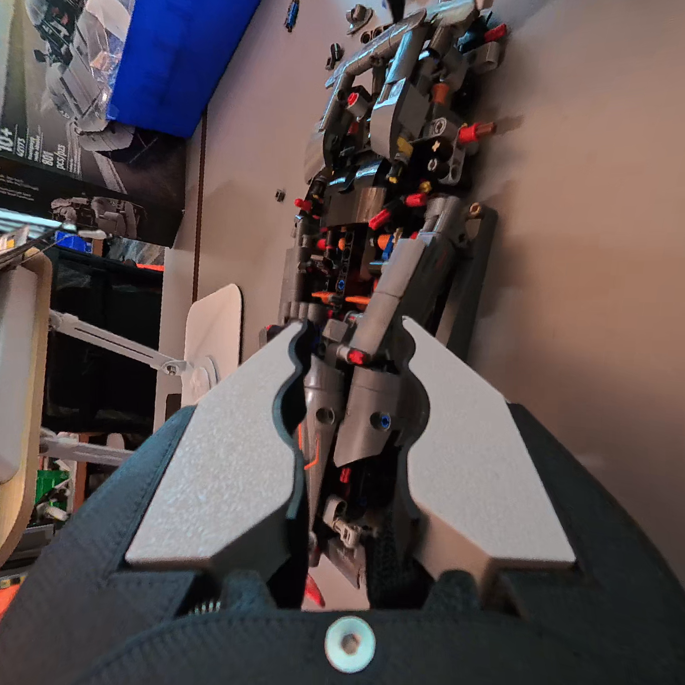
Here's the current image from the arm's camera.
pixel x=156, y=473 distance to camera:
3.0 in.
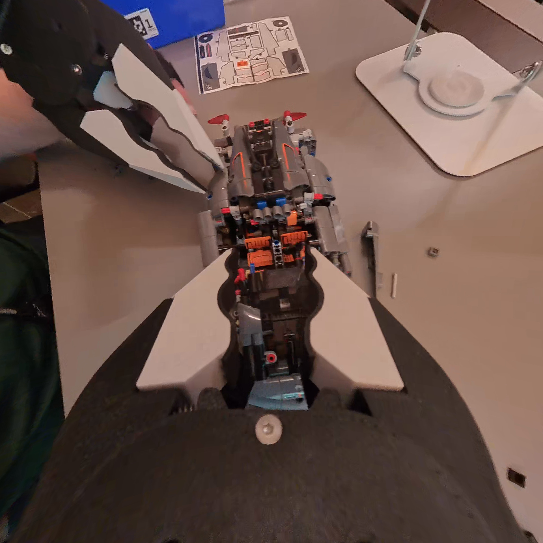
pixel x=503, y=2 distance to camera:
13.8 in.
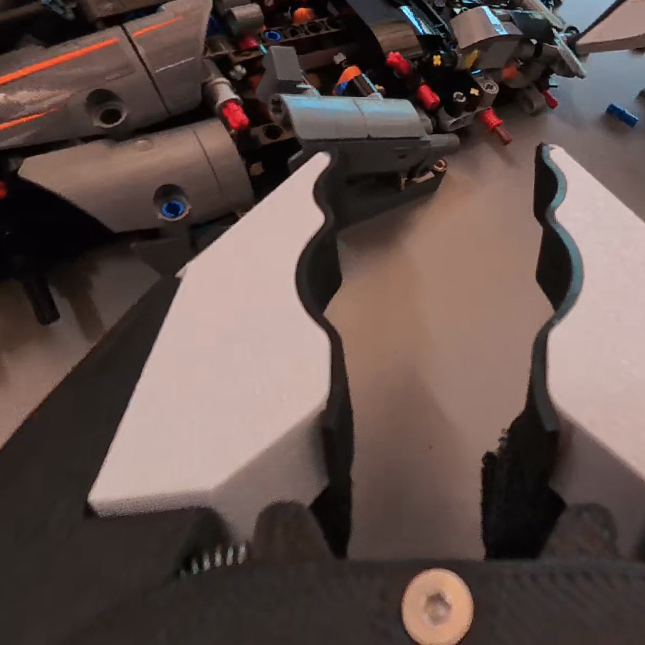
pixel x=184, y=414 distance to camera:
3.1 in.
